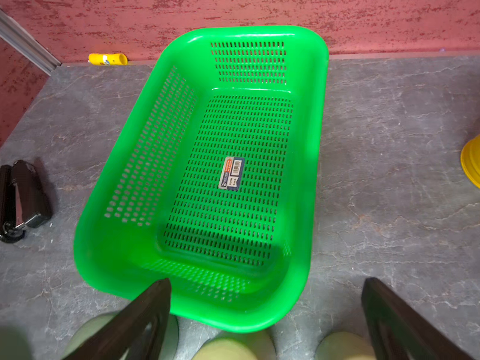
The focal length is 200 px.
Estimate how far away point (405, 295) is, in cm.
24.5
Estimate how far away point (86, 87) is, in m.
0.489
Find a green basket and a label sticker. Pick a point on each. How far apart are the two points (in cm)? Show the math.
Green basket: at (231, 98), depth ≈ 40.1 cm
Label sticker: at (229, 183), depth ≈ 33.1 cm
Offset in the image plane ≈ 15.5 cm
Depth offset = 40.1 - 33.1 = 7.0 cm
Total distance = √(offset in the image plane² + depth offset²) = √(15.5² + 7.0²) = 17.0 cm
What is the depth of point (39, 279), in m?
0.322
